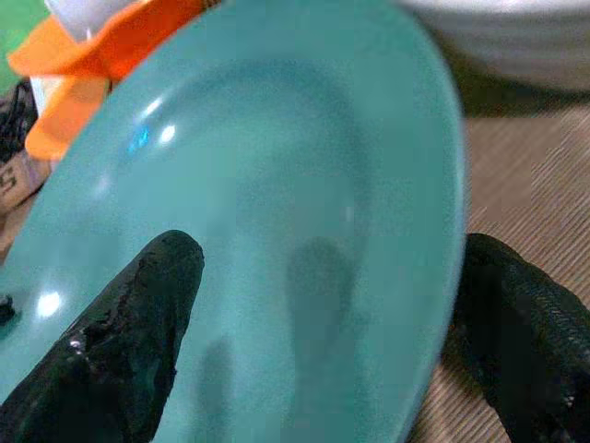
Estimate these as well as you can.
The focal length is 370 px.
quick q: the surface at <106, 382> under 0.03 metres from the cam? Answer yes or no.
No
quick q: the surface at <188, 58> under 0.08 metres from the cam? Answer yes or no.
No
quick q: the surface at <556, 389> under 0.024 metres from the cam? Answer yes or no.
No
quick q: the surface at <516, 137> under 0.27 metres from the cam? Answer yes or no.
Yes
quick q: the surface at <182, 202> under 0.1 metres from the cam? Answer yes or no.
No
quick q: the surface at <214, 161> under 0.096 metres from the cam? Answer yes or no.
No
